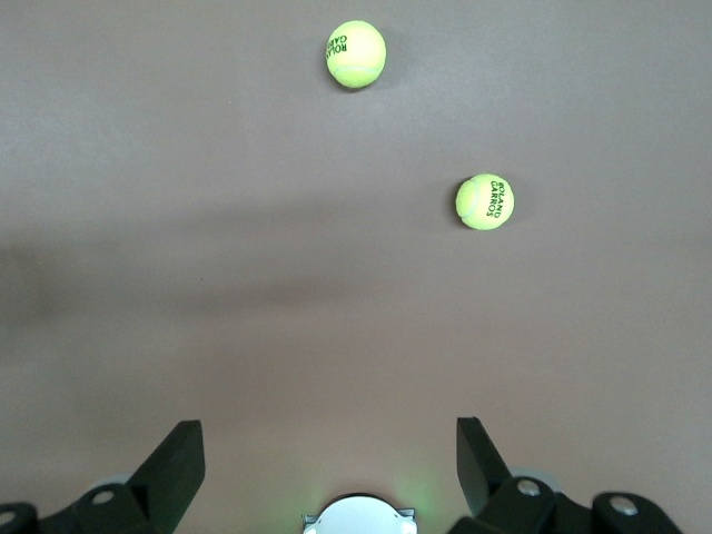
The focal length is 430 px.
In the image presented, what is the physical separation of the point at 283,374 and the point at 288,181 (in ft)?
0.927

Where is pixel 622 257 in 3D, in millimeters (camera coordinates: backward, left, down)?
(-589, -363, -15)

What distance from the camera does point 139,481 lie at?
11.5 cm

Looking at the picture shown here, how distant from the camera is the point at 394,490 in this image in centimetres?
70.4

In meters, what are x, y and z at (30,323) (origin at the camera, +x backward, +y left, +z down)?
(-0.614, 0.473, 0.078)

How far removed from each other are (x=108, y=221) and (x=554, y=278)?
2.012 ft

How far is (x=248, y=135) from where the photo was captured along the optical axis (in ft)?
1.775

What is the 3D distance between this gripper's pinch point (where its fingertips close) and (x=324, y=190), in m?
0.431

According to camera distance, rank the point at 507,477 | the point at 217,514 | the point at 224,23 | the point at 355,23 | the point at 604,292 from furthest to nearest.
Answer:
the point at 217,514
the point at 604,292
the point at 224,23
the point at 355,23
the point at 507,477

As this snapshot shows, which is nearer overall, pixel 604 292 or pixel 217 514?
pixel 604 292

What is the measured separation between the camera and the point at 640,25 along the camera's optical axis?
0.506m

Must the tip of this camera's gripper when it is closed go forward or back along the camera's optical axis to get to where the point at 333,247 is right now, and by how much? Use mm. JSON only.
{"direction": "forward", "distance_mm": 420}

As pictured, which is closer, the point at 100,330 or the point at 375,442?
the point at 100,330

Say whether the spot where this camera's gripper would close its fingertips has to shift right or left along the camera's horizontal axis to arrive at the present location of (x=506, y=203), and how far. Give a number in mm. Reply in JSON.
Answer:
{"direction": "right", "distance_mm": 187}

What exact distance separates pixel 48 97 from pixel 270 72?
27.8 centimetres

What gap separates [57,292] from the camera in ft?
1.971

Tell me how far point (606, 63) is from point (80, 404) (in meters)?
0.870

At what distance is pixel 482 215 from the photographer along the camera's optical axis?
0.515 m

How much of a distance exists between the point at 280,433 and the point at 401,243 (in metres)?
0.353

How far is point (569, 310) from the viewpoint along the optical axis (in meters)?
0.612

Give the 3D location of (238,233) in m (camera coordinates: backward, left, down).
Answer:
(-0.578, 0.161, -0.048)

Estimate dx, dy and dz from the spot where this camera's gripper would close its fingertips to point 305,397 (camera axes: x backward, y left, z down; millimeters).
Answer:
(-488, 70, 136)

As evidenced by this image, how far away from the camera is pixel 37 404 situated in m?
0.652

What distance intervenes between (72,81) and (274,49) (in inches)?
9.88

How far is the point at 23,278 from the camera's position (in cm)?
59.4

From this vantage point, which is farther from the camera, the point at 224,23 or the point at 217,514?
the point at 217,514

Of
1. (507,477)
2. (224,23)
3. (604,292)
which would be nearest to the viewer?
(507,477)
